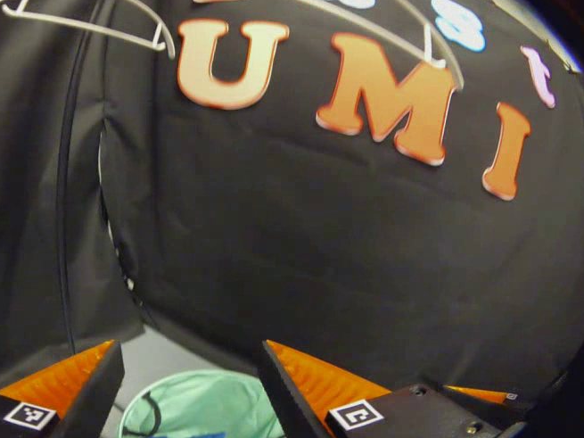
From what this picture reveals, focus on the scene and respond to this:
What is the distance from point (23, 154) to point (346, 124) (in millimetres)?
840

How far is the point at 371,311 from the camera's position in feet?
2.48

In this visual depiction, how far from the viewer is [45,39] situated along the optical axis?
15.78 inches

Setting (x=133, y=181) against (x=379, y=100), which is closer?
(x=379, y=100)

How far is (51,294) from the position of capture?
0.65 meters

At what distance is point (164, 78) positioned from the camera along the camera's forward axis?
68.5 cm

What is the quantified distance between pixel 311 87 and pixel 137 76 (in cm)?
52.8

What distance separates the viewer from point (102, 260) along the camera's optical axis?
0.74 m

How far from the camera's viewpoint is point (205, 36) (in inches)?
24.03

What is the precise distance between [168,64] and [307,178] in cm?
54.7

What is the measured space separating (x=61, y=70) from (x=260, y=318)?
1037 mm

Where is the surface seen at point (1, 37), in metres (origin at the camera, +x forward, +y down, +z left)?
(0.261, -0.529, 0.615)

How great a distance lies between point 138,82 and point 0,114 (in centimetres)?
43.6

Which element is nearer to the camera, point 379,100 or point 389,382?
point 379,100

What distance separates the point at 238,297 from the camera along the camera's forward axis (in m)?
0.81

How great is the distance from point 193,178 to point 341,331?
66.2cm

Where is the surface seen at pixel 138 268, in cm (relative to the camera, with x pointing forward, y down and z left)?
(87.2, 20.4, 52.4)

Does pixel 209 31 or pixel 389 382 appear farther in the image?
pixel 389 382

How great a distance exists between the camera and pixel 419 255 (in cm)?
69.8

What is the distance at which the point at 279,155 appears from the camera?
0.70m

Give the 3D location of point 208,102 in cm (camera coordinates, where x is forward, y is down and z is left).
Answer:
(68.7, -36.0, 20.4)
